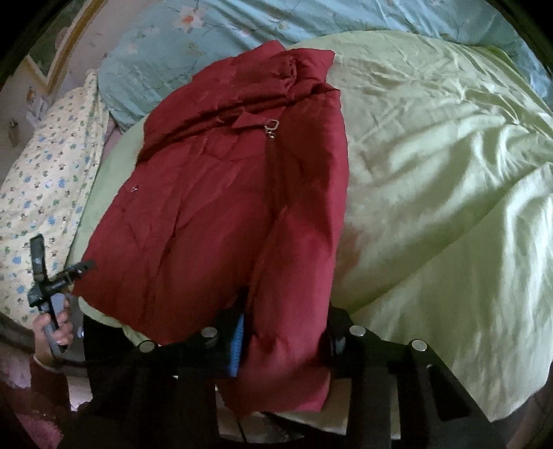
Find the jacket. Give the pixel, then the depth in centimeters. x=214, y=207, 22 centimeters
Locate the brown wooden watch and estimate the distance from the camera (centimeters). Not visible.
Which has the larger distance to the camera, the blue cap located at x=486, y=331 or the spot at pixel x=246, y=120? Not in view.
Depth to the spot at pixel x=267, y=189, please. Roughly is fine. ~20 centimeters.
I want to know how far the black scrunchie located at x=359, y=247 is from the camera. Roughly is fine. No black scrunchie in view.
